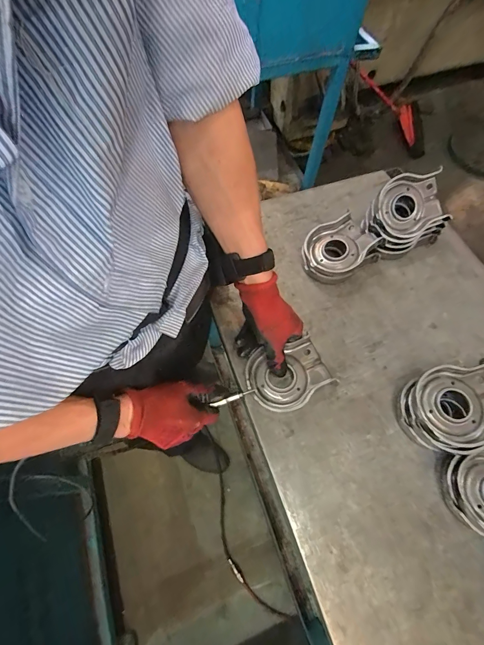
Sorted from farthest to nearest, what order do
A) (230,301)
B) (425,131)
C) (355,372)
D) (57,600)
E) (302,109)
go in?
(425,131) > (302,109) > (57,600) > (230,301) > (355,372)

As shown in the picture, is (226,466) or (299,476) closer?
(299,476)

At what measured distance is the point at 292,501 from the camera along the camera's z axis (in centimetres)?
40.8

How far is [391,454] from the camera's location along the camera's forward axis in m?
0.44

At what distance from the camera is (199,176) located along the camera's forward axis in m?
0.32

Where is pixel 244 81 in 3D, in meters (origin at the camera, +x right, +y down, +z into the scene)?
(0.002, -0.217, 0.278)

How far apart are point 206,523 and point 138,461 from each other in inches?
12.17

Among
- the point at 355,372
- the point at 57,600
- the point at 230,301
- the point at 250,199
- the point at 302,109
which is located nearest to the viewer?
the point at 250,199

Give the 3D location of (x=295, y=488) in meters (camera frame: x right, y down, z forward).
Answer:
(0.072, 0.222, 0.414)

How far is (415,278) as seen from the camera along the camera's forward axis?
1.875 feet

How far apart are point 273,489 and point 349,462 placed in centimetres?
64.0

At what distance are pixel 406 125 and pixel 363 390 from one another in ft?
6.75

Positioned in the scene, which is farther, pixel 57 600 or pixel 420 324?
pixel 57 600

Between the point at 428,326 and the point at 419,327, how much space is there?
0.01 metres

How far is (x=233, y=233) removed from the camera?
1.174 ft

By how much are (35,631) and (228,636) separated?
563mm

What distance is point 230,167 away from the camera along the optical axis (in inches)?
12.23

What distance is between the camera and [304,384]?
1.514ft

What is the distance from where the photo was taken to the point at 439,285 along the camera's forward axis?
0.56 metres

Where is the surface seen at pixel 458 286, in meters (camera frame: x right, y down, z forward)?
(0.397, -0.066, 0.567)

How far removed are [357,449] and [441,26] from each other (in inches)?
91.23

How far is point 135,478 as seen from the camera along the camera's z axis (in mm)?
1058

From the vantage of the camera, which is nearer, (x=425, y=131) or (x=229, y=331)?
(x=229, y=331)
